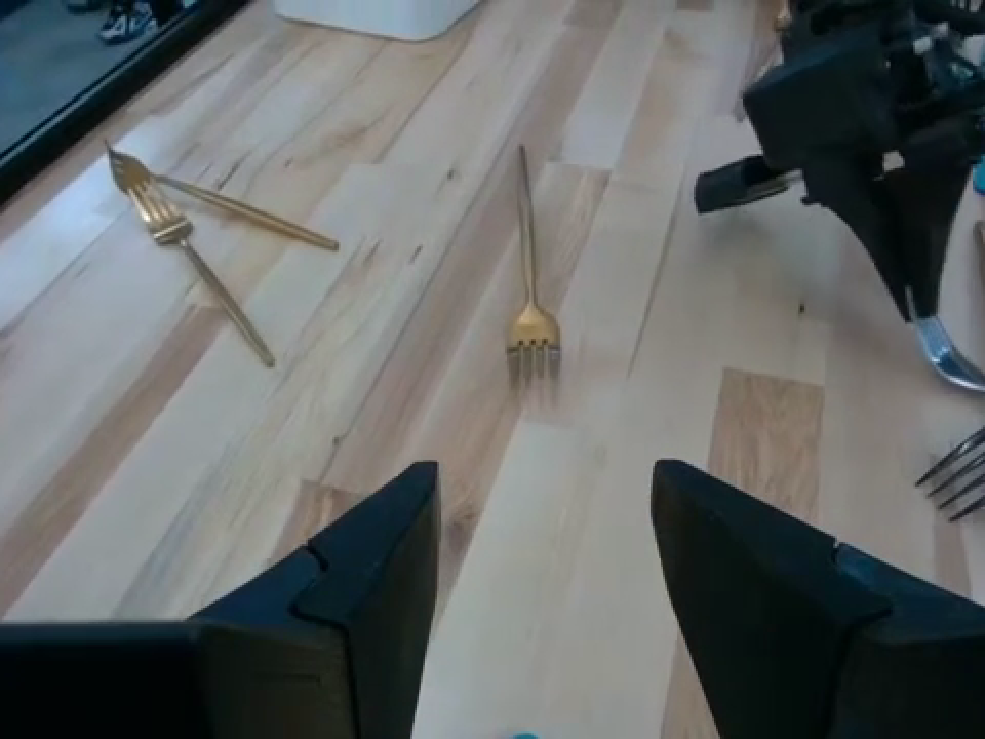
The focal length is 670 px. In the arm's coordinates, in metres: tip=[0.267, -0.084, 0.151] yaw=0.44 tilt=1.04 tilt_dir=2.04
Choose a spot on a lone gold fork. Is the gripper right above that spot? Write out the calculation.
Lone gold fork: pixel (530, 319)
Going straight down, the gripper lands at: (541, 722)
Error right in the picture: about 0.003 m
Error up in the picture: about 0.192 m
Picture right, in the arm's axes = (cos(yaw), sin(yaw)) = (cos(0.44), sin(0.44)) = (0.905, 0.426)
Picture up, in the arm's axes = (-sin(yaw), cos(yaw)) = (-0.426, 0.905)
Move = error right * picture right + error up * picture up = 0.003 * (0.905, 0.426) + 0.192 * (-0.426, 0.905) = (-0.079, 0.175) m
New position = tip + move = (0.267, -0.084) + (-0.079, 0.175) = (0.188, 0.091) m
Distance to move = sqrt((-0.079)^2 + 0.175^2) = 0.192 m
Lined up (within 0.02 m)? 0.192 >= 0.02, so no
